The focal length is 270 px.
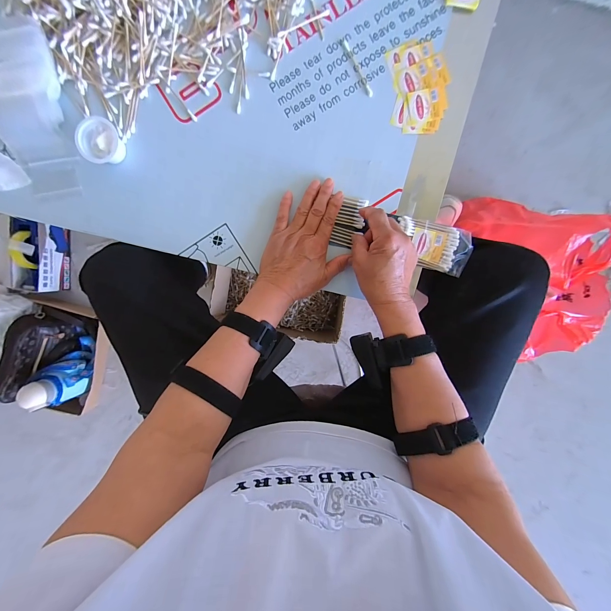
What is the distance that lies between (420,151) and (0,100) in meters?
0.534

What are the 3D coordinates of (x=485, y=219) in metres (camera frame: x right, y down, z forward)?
(0.472, -0.225, 0.703)

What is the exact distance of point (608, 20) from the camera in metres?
0.736

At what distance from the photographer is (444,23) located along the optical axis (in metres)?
0.341

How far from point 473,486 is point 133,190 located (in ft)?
1.766

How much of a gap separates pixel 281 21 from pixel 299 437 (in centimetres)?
51.3

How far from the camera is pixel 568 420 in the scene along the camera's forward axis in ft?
2.833

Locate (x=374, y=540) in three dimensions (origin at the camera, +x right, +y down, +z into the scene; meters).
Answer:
(0.043, 0.145, 0.165)

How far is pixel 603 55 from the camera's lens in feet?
2.472

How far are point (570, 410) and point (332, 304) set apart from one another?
0.846m

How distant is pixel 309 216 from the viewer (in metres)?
0.359

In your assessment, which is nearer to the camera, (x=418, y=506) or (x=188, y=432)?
(x=418, y=506)

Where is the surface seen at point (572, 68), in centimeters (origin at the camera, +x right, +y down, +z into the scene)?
(75.6, -67.0, 75.8)

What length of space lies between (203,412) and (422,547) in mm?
204

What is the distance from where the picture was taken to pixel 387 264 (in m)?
0.308

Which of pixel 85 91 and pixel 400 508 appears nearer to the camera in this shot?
pixel 400 508

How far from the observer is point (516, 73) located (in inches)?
29.46

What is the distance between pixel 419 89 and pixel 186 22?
308 millimetres

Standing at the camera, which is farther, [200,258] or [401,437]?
[200,258]

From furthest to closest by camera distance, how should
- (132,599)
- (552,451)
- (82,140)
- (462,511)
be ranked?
(552,451) → (82,140) → (462,511) → (132,599)

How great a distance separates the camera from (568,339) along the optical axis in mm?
555

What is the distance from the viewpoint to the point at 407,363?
29.9 cm

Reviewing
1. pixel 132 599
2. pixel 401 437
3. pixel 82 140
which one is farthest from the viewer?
pixel 82 140
